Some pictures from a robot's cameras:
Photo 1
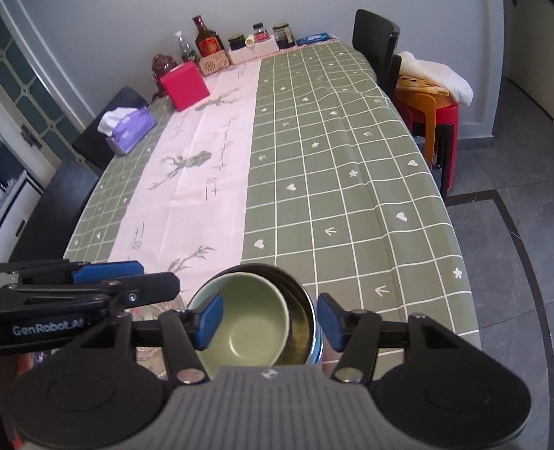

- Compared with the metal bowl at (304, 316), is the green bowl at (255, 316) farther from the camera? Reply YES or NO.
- YES
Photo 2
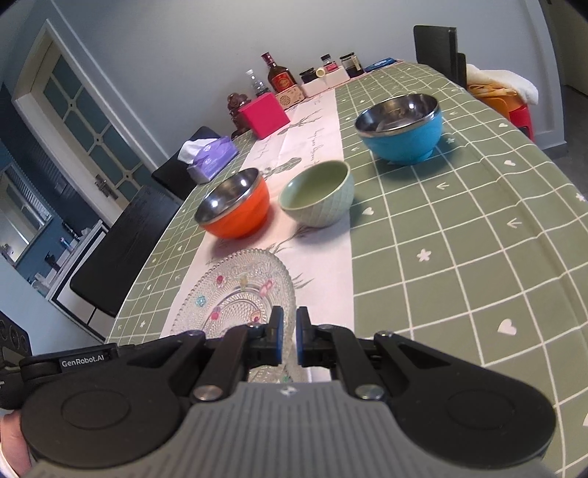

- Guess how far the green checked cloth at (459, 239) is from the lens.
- I'd say 22.3 cm.
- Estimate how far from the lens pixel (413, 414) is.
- Its depth is about 4.6 cm.
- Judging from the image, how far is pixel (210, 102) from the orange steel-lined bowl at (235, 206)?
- It comes to 102.2 cm.
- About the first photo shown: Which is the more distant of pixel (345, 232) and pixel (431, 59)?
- pixel (431, 59)
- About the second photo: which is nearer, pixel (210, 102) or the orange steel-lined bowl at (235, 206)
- The orange steel-lined bowl at (235, 206) is nearer.
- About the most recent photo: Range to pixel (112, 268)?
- 56.2 cm from the camera.
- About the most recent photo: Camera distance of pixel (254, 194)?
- I'd estimate 38.1 cm.
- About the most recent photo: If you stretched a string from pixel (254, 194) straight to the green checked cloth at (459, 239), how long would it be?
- Best guess: 27.0 cm.
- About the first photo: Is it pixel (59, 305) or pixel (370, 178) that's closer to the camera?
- Pixel (59, 305) is nearer.
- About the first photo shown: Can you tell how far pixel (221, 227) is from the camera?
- Approximately 41.2 cm.
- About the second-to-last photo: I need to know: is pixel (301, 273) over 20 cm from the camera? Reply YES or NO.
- YES
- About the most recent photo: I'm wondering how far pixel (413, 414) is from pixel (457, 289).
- They're about 18.5 cm apart.
